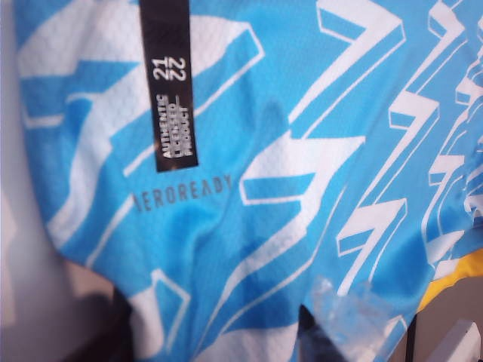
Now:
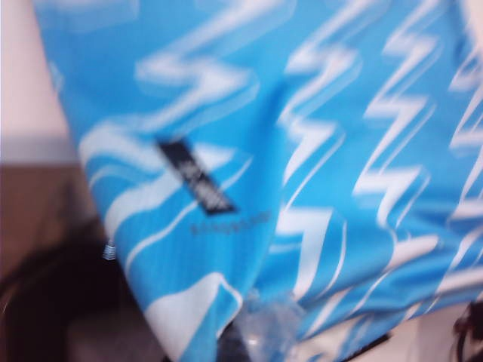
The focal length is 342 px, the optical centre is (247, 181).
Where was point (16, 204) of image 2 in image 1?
out of view
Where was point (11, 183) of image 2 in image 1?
out of view
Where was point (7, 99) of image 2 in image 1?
out of view
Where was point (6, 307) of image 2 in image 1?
out of view
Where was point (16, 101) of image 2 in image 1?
out of view
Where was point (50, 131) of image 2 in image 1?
out of view
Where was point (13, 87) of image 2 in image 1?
out of view
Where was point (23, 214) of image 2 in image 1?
out of view
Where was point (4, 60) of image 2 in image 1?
out of view
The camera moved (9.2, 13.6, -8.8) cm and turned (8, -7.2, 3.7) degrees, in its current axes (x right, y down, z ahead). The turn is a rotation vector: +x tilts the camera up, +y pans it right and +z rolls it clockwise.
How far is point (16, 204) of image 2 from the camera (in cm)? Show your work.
Same point in image 1: out of view, so can't triangulate
Estimated depth ≈ 17.8 cm
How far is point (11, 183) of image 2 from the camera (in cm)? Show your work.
Same point in image 1: out of view, so can't triangulate
Estimated depth ≈ 17.6 cm
